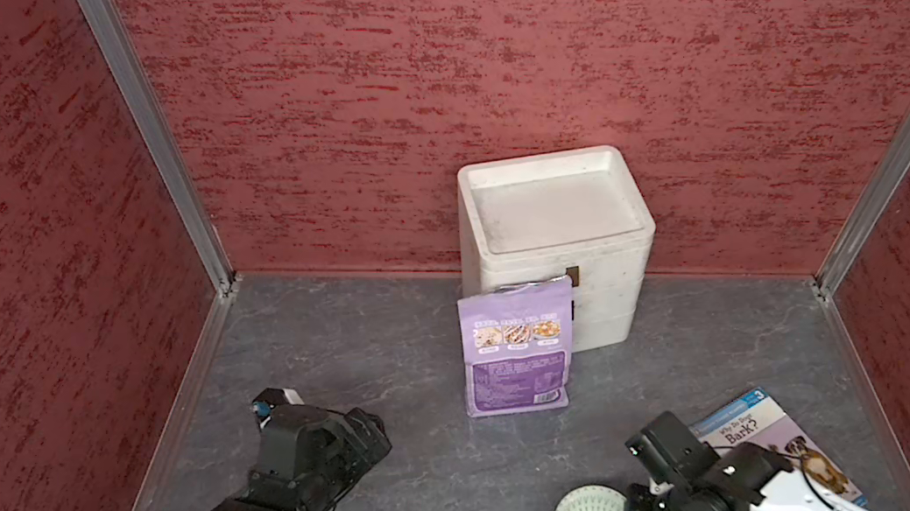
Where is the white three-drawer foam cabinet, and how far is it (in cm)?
(588, 218), 98.9 cm
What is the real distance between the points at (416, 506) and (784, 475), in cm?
53.9
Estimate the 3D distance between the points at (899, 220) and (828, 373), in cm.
28.1
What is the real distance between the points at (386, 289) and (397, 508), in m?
0.45
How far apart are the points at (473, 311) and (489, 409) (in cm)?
18.4
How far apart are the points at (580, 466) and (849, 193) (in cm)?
68.4
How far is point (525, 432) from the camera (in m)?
1.02
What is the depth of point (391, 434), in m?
1.01
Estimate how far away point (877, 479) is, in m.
0.98
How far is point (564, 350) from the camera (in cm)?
97.0
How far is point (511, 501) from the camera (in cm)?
94.1
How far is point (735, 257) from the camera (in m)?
1.23
